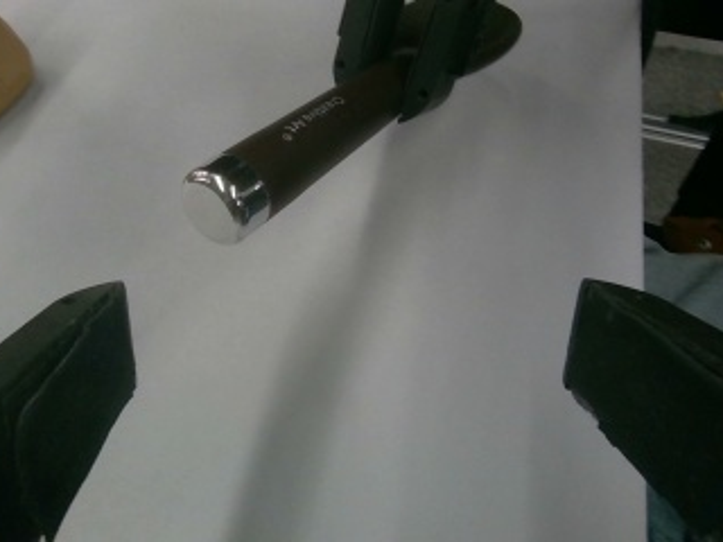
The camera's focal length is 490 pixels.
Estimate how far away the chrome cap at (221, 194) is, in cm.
11.2
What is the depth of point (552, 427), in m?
0.171
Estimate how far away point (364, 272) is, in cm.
20.2
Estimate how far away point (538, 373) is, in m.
0.181
